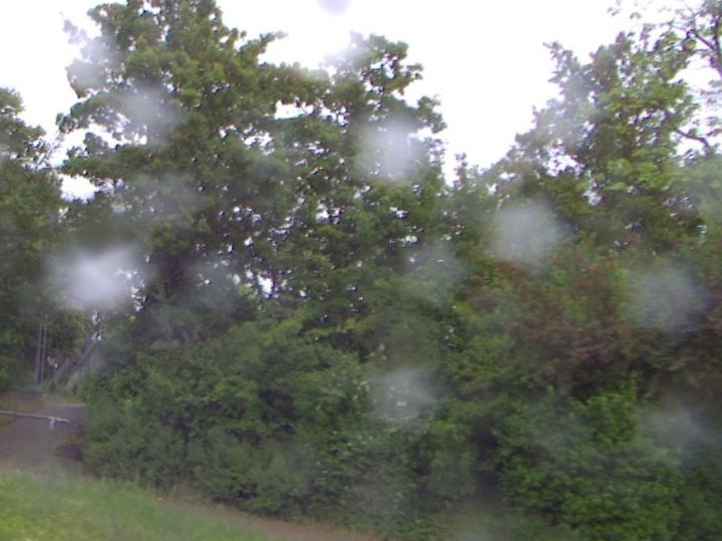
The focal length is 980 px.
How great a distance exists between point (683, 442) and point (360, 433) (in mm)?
4810

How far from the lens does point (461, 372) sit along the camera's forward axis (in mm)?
17907

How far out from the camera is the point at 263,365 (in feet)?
59.5

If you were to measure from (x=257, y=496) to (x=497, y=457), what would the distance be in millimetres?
3882

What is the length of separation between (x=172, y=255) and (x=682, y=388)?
349 inches

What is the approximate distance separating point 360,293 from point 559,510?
612cm

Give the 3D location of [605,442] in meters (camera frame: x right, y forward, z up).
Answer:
(3.44, 15.07, -2.43)

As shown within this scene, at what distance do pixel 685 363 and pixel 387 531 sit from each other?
481 cm

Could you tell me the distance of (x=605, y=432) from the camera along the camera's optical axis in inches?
596

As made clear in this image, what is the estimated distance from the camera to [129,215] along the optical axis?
19.3 meters

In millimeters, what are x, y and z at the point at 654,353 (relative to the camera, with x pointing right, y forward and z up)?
(4217, 15845, -1249)

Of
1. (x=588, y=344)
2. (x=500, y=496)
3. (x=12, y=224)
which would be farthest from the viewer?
(x=12, y=224)

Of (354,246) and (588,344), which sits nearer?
(588,344)

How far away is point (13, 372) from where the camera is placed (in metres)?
22.4

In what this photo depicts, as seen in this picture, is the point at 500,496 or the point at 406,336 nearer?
the point at 500,496

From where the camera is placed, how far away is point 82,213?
72.9 feet

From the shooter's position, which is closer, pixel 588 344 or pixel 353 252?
pixel 588 344

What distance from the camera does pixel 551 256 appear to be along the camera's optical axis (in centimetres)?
1950

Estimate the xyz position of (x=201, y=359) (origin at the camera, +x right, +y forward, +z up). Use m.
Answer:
(-2.79, 17.37, -1.47)

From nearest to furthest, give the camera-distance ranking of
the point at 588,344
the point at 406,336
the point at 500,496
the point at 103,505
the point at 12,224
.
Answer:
the point at 103,505 < the point at 588,344 < the point at 500,496 < the point at 406,336 < the point at 12,224

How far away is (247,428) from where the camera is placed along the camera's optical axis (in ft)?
55.1

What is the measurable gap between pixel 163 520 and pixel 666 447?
8572 mm

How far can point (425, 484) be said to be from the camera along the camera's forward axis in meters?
16.3
